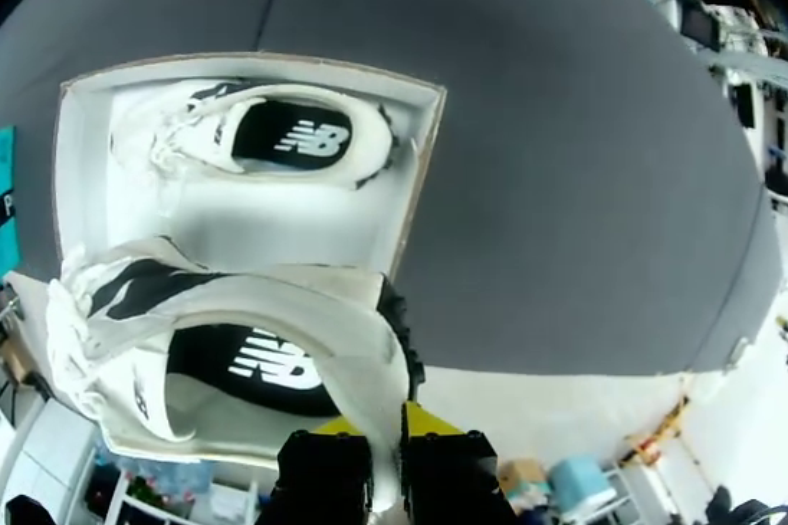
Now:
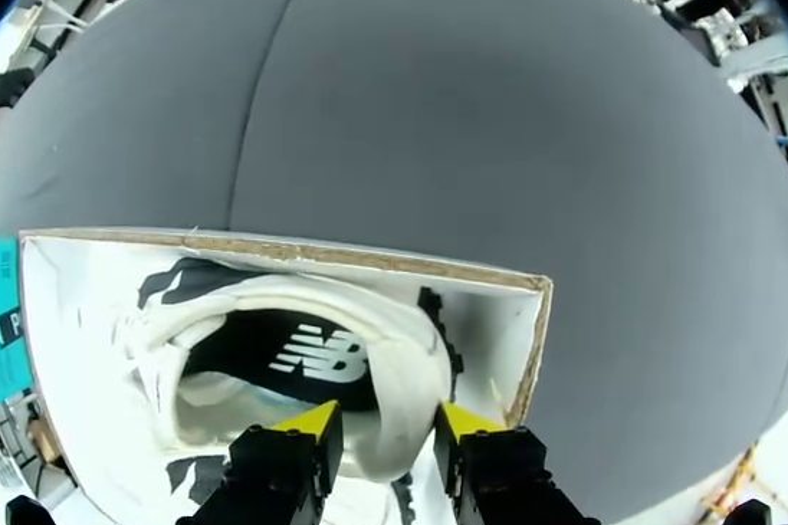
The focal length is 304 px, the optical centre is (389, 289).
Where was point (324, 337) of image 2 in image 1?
[314, 127]
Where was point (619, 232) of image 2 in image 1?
[530, 106]
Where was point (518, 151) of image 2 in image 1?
[458, 41]
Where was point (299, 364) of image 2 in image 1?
[295, 145]
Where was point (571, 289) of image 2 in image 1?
[485, 133]
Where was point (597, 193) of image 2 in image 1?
[516, 77]
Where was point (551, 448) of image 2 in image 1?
[468, 255]
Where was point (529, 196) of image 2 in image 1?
[461, 69]
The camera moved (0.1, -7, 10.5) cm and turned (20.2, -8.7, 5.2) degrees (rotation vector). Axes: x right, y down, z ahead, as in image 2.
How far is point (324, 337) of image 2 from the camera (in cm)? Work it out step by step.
Same point in image 1: (314, 127)
Lens distortion: too large to triangulate
Estimated depth: about 16.0 cm
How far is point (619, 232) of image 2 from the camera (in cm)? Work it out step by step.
Same point in image 1: (530, 106)
Lens distortion: too large to triangulate
Estimated depth: about 18.4 cm
